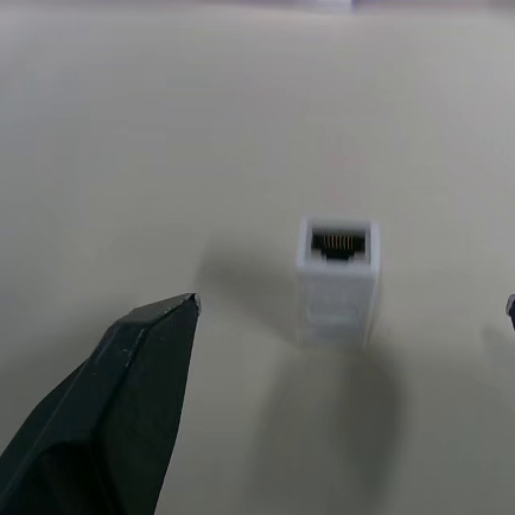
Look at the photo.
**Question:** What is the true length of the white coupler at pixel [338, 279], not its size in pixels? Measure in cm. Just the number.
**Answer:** 3.5

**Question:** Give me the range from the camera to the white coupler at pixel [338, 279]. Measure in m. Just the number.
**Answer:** 0.129

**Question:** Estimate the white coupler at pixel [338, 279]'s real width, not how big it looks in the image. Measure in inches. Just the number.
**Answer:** 0.9

